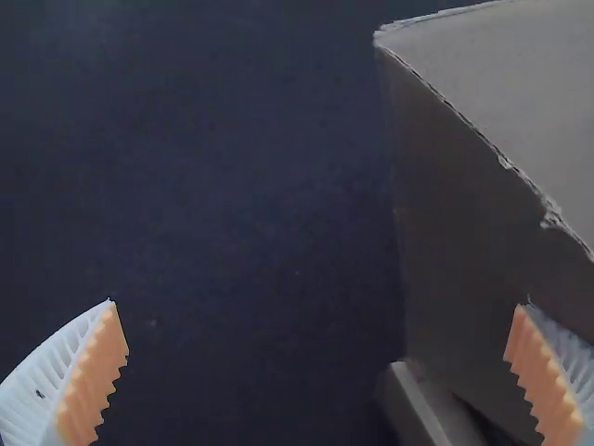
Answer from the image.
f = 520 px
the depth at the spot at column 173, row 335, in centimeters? 28.8 cm.
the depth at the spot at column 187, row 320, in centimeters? 29.3 cm.
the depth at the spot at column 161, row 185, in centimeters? 34.1 cm.
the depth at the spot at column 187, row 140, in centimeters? 36.0 cm.
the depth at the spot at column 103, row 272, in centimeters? 31.0 cm.
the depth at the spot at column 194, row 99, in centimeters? 38.0 cm.
